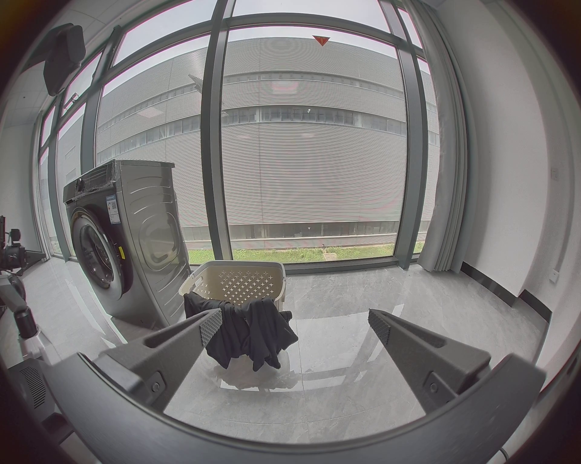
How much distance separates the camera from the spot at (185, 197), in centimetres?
Roughly 100.7 centimetres.
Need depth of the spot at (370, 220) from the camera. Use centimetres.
Roughly 116.4 centimetres.
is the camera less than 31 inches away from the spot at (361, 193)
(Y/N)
N.
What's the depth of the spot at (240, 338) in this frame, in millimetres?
Roughly 443 millimetres.
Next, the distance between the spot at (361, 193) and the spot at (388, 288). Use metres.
Roughly 0.713 metres.
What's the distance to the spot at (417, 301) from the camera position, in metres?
Roughly 0.783 metres.
